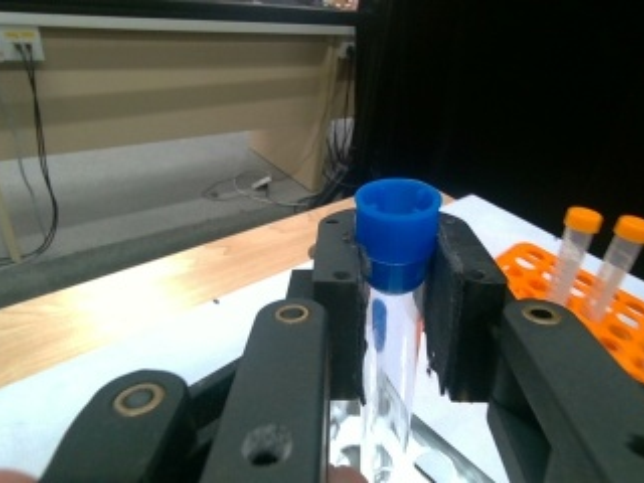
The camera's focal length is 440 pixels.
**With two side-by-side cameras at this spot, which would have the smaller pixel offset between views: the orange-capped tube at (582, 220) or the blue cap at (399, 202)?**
The orange-capped tube.

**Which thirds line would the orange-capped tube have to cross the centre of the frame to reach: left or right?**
Left.

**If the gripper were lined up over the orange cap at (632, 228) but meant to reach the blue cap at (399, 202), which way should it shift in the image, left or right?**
Left.

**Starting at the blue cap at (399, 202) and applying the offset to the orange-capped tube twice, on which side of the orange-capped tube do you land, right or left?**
Right.

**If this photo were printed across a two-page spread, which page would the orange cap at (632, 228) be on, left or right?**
Right.

